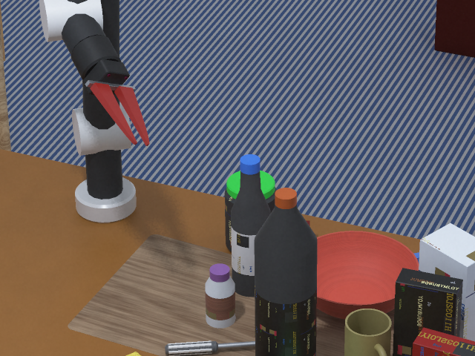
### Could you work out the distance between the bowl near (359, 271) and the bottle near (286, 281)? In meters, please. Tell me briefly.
Roughly 0.35 m.

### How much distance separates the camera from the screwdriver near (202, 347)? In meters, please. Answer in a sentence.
The camera is 2.91 m from the screwdriver near (202, 347).

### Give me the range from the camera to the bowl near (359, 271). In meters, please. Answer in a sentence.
I'd say 3.07 m.

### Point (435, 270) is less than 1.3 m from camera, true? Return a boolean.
false

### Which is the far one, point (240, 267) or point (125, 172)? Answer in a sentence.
Point (125, 172) sits farther back.

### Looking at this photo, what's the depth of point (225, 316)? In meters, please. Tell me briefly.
About 2.96 m from the camera.

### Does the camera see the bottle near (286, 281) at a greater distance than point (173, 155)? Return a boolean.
false

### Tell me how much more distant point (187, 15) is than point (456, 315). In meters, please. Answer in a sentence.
The gap is 3.05 m.

